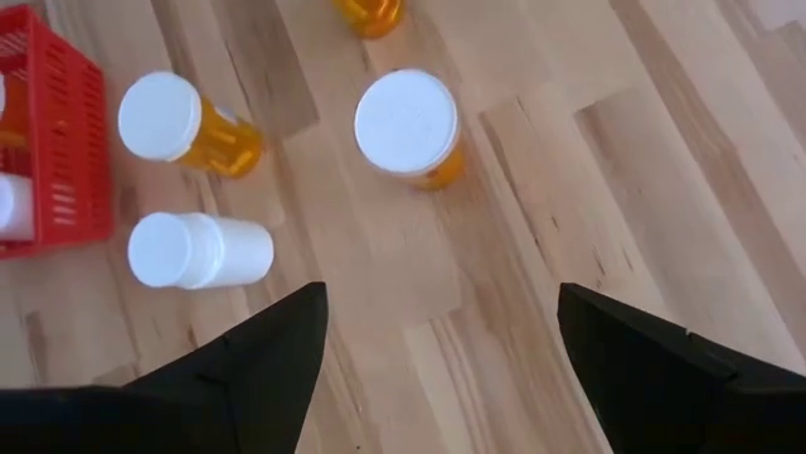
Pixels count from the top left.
- To reach the basket at column 63, row 157, does the pill bottle at column 194, row 250 need to go left or right, judging by the image?
- left
- From the camera's view, to reach the white cap at column 407, row 114, which way must the basket at column 63, row 157 travel horizontally?
- right
- Should the basket at column 63, row 157 go down or up in the frame in order to reach the pill bottle at column 194, row 250?
- down
- In comparison to the white cap at column 407, row 114, how is the basket at column 63, row 157 placed relative to the camera: farther or closer?
- farther
- what vertical direction in the picture gets the gripper closer to the white cap at column 407, row 114, down or up?
- up
